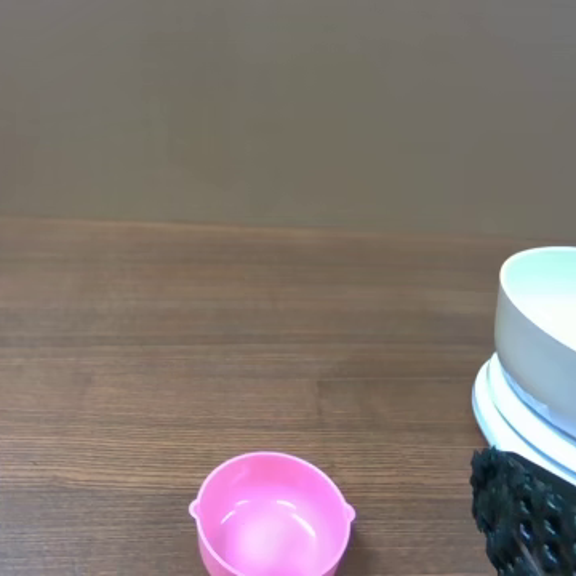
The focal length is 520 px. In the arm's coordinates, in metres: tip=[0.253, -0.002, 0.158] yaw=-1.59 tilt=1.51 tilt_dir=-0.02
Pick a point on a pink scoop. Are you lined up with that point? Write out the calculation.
Pink scoop: at (271, 511)
Where the gripper would land if lowered straight down: below the image
Offset right in the image ≈ 0.022 m
Offset up in the image ≈ 0.117 m
Image right, in the arm's axes = (cos(yaw), sin(yaw)) = (cos(-1.59), sin(-1.59)) = (-0.019, -1.000)
Image up, in the arm's axes = (-sin(yaw), cos(yaw)) = (1.000, -0.019)
Move = offset right × image right + offset up × image up = 0.022 × (-0.019, -1.000) + 0.117 × (1.000, -0.019) = (0.117, -0.024) m
Target = tip + move = (0.253, -0.002) + (0.117, -0.024) = (0.370, -0.026) m
Distance to move = √(0.117² + (-0.024)²) = 0.119 m
Lined up (within 0.02 m)? 0.119 ≥ 0.02, so no
